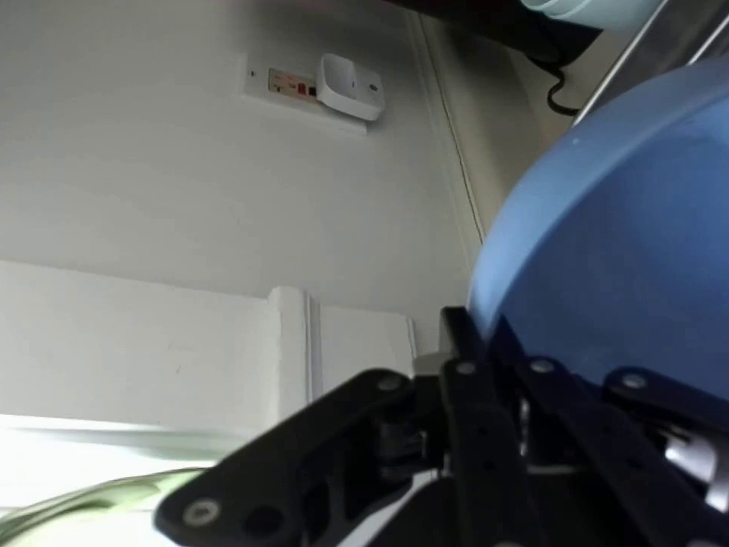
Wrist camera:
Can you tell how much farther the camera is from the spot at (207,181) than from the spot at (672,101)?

280 millimetres.

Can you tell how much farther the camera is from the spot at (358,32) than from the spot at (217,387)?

307 millimetres.

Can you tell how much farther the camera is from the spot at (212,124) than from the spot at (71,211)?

93 millimetres.

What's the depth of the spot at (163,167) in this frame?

392 millimetres.

